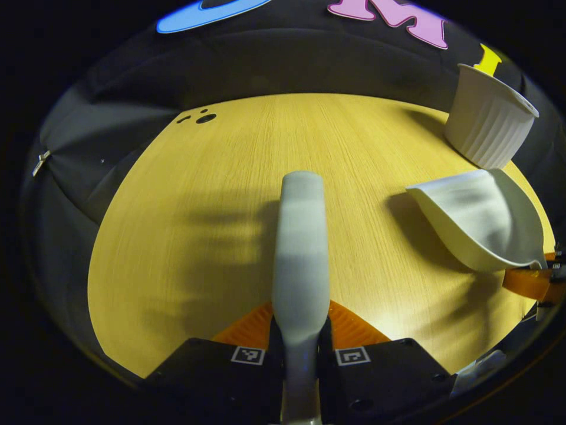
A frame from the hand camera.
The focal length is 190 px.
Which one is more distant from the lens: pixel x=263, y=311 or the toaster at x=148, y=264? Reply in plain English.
I can't tell, because I don't see any toaster.
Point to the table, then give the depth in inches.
x=186, y=236, 8 in
